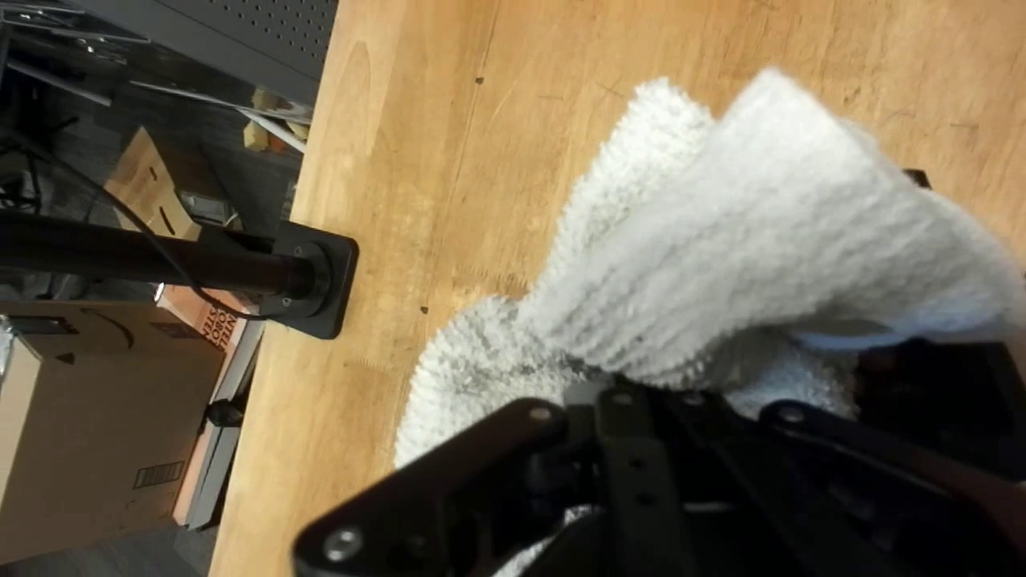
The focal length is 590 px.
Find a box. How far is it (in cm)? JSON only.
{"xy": [112, 365], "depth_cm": 90.2}
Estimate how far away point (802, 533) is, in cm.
7.8
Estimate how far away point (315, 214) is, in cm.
45.7
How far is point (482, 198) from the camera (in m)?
0.381
